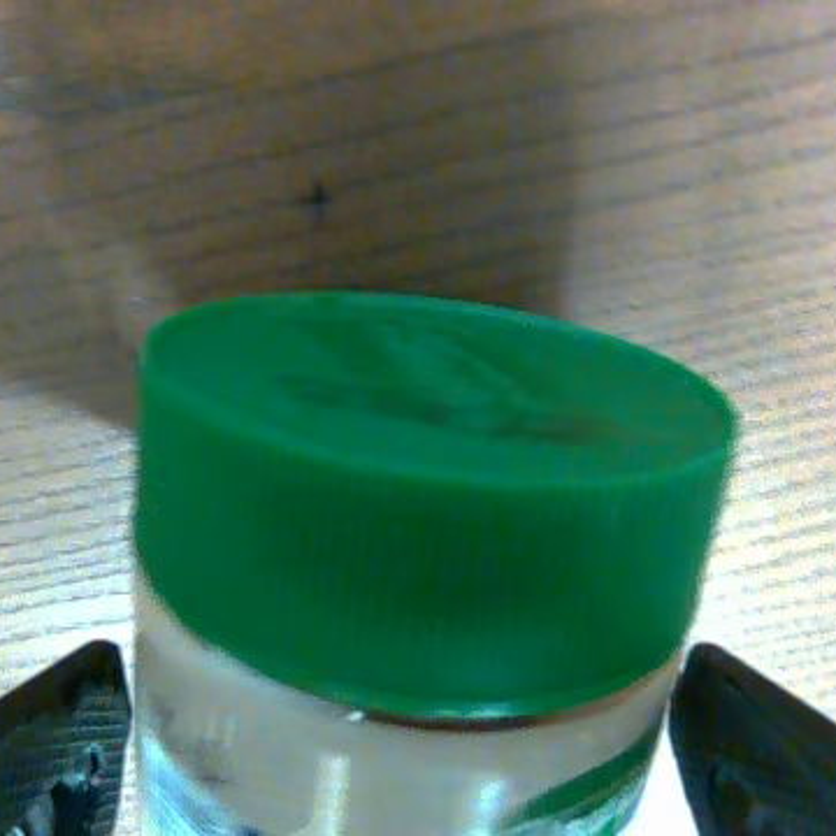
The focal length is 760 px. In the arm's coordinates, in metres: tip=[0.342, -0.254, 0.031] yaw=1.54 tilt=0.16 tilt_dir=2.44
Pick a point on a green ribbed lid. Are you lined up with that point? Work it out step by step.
Green ribbed lid: at (467, 593)
Where the gripper would land: (386, 686)
Error right in the picture ~ 0.005 m
Error up in the picture ~ 0.024 m
Picture right, in the arm's axes = (cos(yaw), sin(yaw)) = (cos(1.54), sin(1.54)) = (0.031, 1.000)
Picture up, in the arm's axes = (-sin(yaw), cos(yaw)) = (-1.000, 0.031)
Move = error right * picture right + error up * picture up = 0.005 * (0.031, 1.000) + 0.024 * (-1.000, 0.031) = (-0.024, 0.006) m
New position = tip + move = (0.342, -0.254) + (-0.024, 0.006) = (0.318, -0.248) m
Distance to move = sqrt((-0.024)**2 + 0.006**2) = 0.025 m
Lined up (within 0.02 m)? 0.025 >= 0.02, so no
